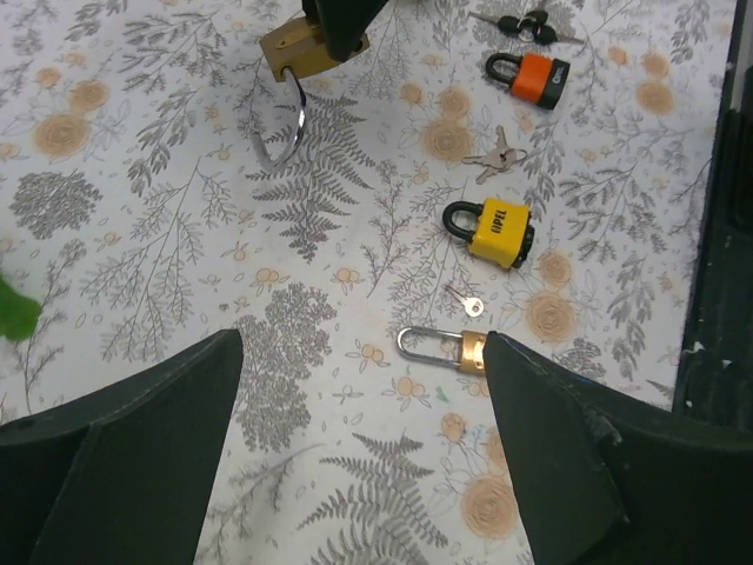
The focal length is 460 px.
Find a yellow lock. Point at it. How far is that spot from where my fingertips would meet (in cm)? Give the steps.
Where the fingertips would meet: pixel (363, 342), depth ≈ 14.9 cm
Yellow lock: pixel (500, 240), depth ≈ 34.4 cm
Ahead = object depth - fingertip depth = 34.4 - 14.9 = 19.5 cm
Right of the fingertips ≈ 10.1 cm
Down from the fingertips ≈ -5.2 cm
Total distance = sqrt(ahead^2 + right^2 + down^2) = sqrt(19.5^2 + 10.1^2 + (-5.2)^2) = 22.6 cm
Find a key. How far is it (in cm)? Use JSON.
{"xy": [474, 306], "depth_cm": 35.5}
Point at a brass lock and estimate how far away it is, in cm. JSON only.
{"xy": [294, 46], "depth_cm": 30.2}
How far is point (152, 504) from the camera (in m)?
0.088
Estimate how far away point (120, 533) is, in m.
0.077
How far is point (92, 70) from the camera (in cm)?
38.3
